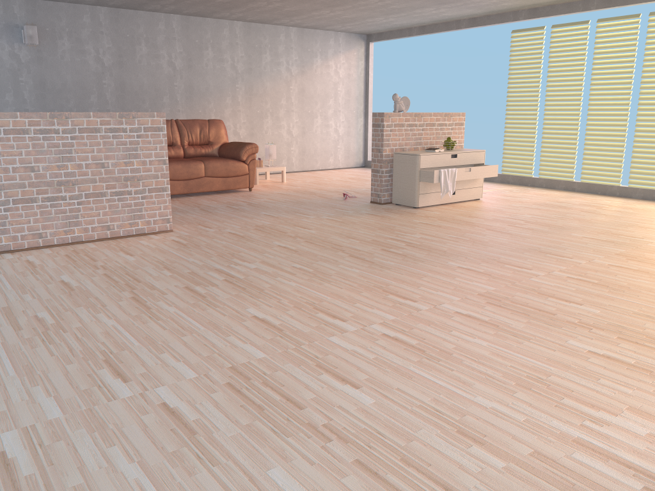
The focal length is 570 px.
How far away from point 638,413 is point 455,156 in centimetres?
490

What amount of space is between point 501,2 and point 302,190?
3.62m

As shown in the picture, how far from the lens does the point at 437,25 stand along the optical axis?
927cm

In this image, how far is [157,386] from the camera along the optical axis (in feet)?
7.37

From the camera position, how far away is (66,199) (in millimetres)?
4555

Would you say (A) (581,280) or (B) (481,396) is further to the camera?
(A) (581,280)

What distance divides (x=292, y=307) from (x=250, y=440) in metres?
1.32

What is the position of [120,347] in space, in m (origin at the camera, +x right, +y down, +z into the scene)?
(-0.96, 0.47, 2.62)

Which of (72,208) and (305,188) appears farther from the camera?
(305,188)

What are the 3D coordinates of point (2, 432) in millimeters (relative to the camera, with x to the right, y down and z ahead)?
(-1101, 634, 1923)

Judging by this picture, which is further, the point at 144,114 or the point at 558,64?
the point at 558,64

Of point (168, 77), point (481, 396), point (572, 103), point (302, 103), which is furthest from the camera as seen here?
point (302, 103)

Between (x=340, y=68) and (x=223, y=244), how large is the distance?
669 cm

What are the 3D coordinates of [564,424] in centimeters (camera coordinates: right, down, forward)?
(82, 62, 197)

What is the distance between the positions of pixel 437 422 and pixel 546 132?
6.98 metres

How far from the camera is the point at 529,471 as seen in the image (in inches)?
67.6

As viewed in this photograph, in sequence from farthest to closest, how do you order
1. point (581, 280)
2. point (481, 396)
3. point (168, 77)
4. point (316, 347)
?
point (168, 77)
point (581, 280)
point (316, 347)
point (481, 396)

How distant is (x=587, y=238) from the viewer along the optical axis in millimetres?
4907

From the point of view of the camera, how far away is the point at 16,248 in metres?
4.40

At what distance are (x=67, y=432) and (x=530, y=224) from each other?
4641 mm

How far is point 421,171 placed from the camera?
20.6 ft

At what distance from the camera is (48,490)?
1.63m

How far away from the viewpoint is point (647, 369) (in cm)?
240
